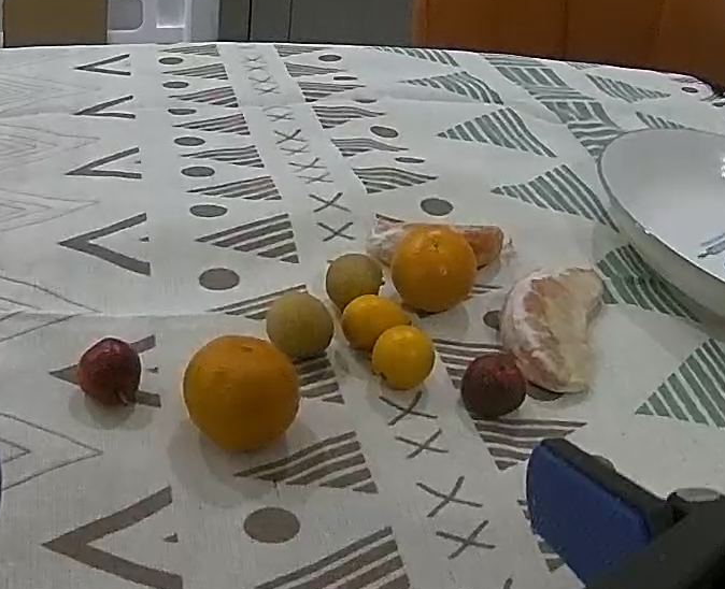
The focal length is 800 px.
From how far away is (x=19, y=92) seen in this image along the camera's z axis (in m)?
0.513

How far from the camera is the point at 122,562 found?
235 mm

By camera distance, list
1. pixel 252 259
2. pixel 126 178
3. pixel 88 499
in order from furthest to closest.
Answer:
pixel 126 178, pixel 252 259, pixel 88 499

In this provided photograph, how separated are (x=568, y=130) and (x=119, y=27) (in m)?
1.433

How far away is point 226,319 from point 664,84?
527 mm

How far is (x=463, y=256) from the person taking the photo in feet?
1.174

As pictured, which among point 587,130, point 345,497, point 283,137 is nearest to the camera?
point 345,497

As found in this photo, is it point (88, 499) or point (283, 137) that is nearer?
point (88, 499)

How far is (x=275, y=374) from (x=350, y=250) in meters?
0.137

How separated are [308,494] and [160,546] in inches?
2.15

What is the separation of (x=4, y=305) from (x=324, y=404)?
0.146m

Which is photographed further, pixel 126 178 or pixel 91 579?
pixel 126 178

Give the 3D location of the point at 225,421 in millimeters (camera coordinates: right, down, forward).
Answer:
(-46, 44, 269)

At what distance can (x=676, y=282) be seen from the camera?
38.1 cm

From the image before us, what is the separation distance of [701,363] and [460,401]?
128 millimetres

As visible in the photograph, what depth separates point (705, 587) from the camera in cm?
8.1

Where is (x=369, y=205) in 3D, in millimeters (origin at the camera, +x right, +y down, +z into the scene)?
(4, -47, 423)

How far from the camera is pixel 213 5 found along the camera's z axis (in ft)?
5.728

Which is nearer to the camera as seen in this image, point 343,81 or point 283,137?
point 283,137

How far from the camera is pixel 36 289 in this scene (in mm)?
336

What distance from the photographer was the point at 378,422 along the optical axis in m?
0.306

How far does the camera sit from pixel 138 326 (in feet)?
1.093

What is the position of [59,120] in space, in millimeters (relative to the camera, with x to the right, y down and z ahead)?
(-193, -111, 479)
